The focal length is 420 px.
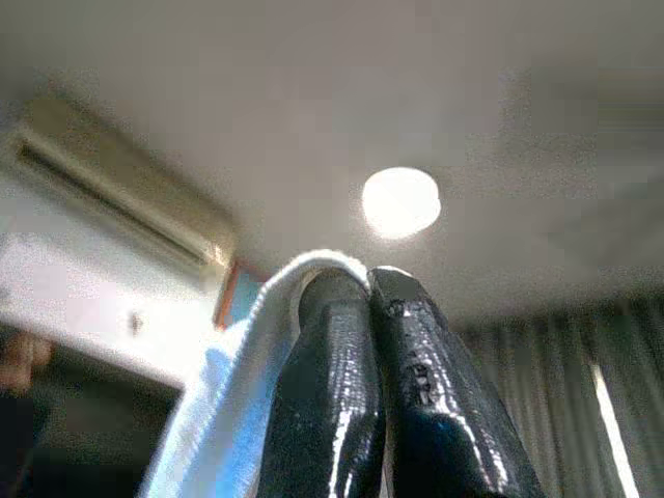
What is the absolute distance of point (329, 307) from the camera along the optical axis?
0.07 meters

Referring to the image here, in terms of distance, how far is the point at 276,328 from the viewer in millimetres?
94

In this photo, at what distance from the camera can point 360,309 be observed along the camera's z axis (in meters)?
0.07

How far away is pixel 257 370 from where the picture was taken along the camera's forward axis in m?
0.09

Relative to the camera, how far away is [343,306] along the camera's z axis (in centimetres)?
7.0

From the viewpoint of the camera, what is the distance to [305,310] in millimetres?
82

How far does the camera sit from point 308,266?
0.309 ft

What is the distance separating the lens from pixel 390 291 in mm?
77
